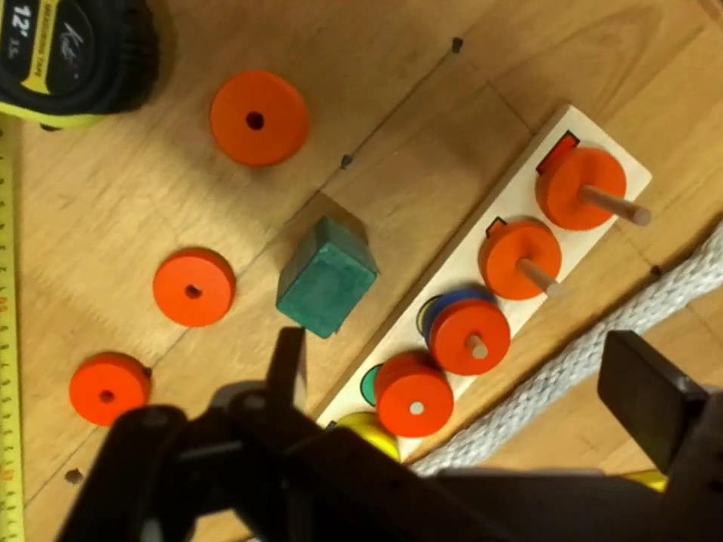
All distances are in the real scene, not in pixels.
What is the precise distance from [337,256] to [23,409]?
18.9cm

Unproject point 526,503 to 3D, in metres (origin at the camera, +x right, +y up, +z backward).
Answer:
(0.027, -0.037, -0.089)

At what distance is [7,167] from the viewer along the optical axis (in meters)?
0.231

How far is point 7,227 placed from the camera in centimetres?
24.1

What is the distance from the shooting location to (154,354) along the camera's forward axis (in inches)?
10.88

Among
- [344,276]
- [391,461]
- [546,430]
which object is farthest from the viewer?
[546,430]

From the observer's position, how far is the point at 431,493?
0.081m

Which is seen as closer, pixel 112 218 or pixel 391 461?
pixel 391 461

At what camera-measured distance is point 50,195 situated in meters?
0.244

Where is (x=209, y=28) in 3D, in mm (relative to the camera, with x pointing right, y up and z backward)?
(-63, 100, -227)

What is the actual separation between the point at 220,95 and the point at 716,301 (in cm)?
27.4

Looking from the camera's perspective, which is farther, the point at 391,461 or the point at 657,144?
the point at 657,144

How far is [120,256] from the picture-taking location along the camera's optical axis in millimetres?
257

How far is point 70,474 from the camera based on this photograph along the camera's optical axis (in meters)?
0.296

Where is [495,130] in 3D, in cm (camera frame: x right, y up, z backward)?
(6.1, 6.4, -25.4)

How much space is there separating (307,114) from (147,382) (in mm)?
155

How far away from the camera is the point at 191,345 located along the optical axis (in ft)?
0.908

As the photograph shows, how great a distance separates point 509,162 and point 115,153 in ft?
0.585

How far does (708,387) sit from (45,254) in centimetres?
35.8

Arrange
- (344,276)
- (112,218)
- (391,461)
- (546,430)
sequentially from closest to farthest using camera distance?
1. (391,461)
2. (344,276)
3. (112,218)
4. (546,430)

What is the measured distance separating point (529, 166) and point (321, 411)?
0.518 feet

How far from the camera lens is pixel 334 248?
0.729 feet
